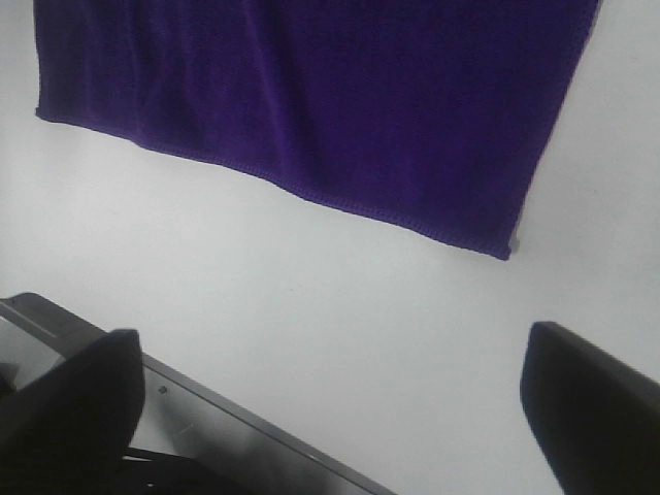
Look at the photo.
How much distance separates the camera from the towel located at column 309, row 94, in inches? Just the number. 10.1
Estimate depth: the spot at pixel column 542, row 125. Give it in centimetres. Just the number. 21.1
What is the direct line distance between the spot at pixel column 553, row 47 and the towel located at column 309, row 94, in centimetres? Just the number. 11.1
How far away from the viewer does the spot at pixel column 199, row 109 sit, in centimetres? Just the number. 29.3
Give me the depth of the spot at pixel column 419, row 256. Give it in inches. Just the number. 9.8
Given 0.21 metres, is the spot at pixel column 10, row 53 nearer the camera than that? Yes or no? no
